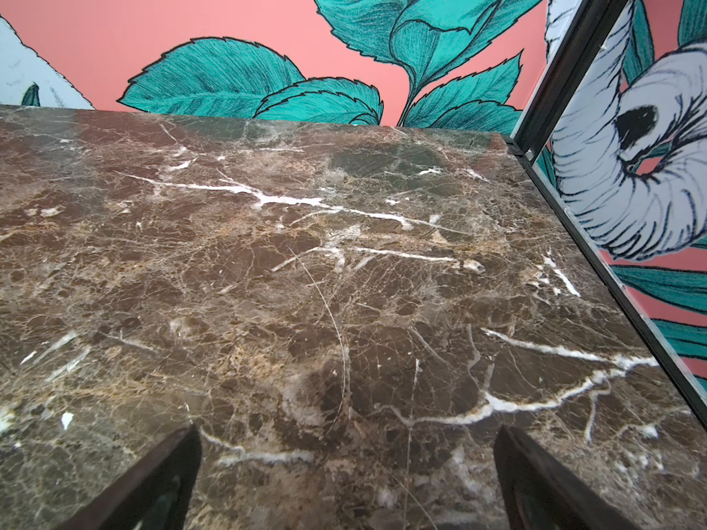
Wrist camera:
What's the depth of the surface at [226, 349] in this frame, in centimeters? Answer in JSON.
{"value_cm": 18.0}
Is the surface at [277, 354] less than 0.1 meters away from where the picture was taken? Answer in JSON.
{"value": false}
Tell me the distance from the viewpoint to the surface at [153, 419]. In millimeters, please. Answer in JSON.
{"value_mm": 152}
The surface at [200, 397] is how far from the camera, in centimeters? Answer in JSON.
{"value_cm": 16.2}
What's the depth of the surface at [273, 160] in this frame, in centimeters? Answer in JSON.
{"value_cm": 31.1}
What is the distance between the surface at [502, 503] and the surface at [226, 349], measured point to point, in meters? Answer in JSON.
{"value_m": 0.168}
